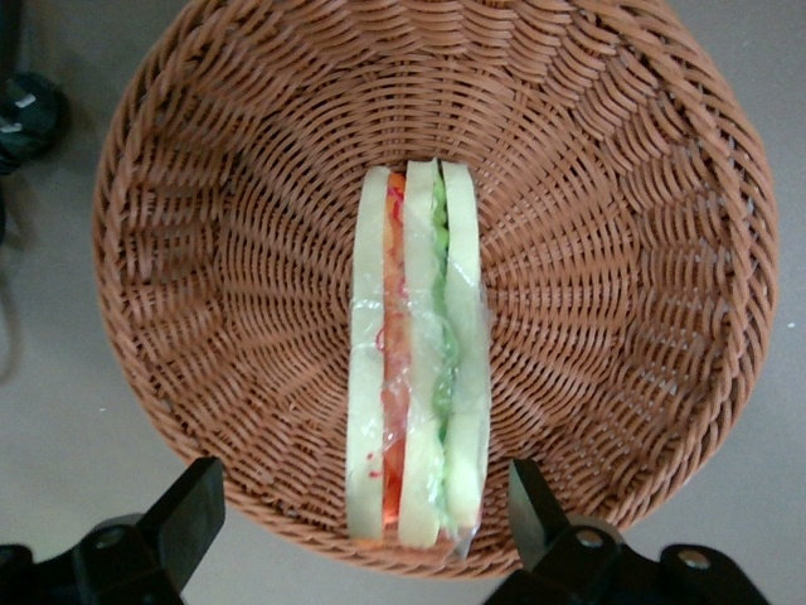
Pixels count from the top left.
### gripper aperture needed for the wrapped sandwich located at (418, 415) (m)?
0.050

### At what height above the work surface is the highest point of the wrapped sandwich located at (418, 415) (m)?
0.126

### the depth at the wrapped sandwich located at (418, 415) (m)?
0.166

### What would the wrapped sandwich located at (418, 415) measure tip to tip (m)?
0.149

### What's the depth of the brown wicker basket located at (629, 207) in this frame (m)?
0.222

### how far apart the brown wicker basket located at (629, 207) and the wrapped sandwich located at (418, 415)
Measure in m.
0.140

